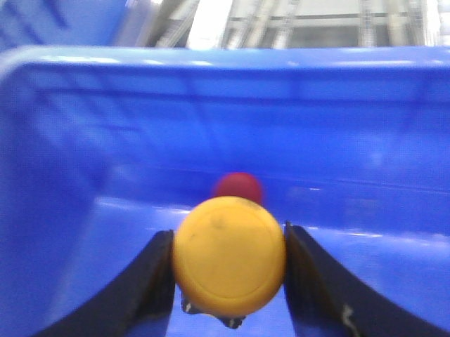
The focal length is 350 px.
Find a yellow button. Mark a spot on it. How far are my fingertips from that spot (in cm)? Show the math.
Where the fingertips would meet: at (231, 255), depth ~ 11.7 cm
Yellow button: at (229, 255), depth ~ 11.1 cm
Forward = object depth - fingertip depth = 11.1 - 11.7 = -0.6 cm
Right of the fingertips ~ -0.1 cm
Down from the fingertips ~ -0.2 cm
Total distance = sqrt(forward**2 + right**2 + down**2) = sqrt((-0.6)**2 + (-0.1)**2 + (-0.2)**2) = 0.6 cm
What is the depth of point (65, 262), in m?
0.329
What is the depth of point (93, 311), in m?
0.071
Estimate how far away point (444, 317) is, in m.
0.264
